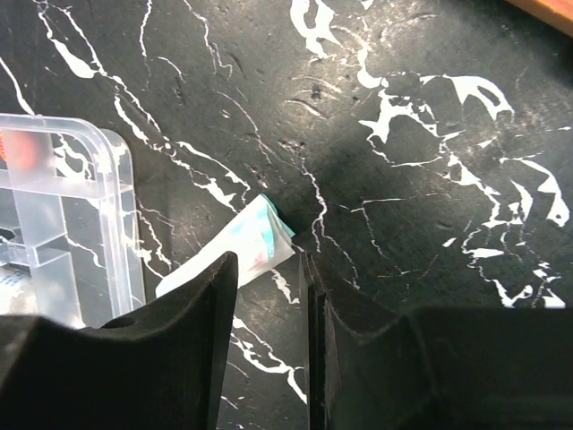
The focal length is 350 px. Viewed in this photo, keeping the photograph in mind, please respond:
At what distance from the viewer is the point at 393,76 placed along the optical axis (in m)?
0.146

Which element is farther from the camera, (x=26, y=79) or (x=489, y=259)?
(x=26, y=79)

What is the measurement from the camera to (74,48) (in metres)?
0.178

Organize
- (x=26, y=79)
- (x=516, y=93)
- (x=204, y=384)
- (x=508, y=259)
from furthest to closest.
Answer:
1. (x=26, y=79)
2. (x=508, y=259)
3. (x=516, y=93)
4. (x=204, y=384)

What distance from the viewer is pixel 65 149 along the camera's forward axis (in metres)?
0.198

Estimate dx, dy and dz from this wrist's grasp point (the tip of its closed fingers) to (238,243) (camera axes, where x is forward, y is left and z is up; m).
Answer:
(0.026, 0.016, 0.004)

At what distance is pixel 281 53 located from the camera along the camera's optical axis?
154 millimetres

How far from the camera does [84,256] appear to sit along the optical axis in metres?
0.221

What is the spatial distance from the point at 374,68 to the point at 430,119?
0.032 meters

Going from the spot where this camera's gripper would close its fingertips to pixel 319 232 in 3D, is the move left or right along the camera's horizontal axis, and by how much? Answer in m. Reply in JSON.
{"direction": "right", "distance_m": 0.024}

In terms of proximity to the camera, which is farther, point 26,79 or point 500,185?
point 26,79

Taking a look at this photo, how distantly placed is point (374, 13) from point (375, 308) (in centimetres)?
12.0

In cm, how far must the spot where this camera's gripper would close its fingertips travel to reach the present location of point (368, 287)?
6.1

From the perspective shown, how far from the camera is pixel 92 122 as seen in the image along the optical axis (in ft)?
0.619

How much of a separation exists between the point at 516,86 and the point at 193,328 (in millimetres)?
147

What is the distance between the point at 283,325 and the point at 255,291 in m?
0.026

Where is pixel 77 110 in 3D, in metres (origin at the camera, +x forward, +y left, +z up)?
(0.189, 0.114, 0.058)

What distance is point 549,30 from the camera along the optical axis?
12.9 centimetres

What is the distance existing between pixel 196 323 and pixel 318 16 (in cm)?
13.2

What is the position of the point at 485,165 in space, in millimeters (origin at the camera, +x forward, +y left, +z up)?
(149, -84, 23)

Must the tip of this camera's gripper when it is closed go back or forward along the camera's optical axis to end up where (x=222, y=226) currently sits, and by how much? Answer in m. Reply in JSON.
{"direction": "forward", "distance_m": 0.040}

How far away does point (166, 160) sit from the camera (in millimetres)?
185

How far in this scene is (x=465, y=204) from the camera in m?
0.156

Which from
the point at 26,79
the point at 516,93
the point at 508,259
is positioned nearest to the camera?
the point at 516,93

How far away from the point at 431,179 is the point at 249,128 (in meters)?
0.087

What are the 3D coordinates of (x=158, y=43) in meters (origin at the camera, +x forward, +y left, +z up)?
(0.166, 0.061, 0.083)
